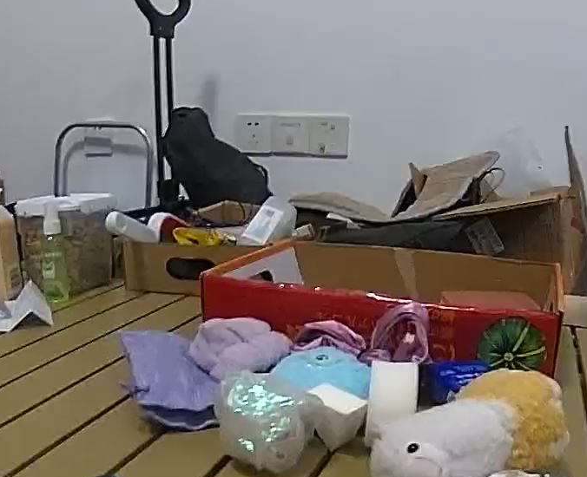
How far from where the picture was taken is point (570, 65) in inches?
45.16

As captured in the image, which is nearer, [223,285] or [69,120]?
[223,285]

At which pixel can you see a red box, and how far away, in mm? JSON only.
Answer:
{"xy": [376, 312], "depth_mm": 530}

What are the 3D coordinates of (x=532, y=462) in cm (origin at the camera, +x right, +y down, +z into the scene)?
(13.3, 12.2, 32.6)

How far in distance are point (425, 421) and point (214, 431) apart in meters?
0.16

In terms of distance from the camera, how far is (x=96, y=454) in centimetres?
39.3

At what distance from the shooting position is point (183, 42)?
142.9 cm

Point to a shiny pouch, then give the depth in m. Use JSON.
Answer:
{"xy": [260, 418], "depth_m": 0.372}

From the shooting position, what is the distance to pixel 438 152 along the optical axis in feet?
4.15

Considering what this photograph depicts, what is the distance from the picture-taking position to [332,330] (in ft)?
1.69

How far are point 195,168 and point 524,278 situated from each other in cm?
68.6

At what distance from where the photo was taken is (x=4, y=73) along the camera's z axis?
63.31 inches

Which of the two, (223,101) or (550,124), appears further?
(223,101)

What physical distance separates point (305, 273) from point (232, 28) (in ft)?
2.63

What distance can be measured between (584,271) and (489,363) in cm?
38.5

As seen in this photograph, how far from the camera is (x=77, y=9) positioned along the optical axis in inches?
59.34

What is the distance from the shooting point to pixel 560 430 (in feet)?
1.12

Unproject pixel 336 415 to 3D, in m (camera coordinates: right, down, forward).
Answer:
(0.026, 0.110, 0.390)

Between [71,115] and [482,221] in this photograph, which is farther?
[71,115]
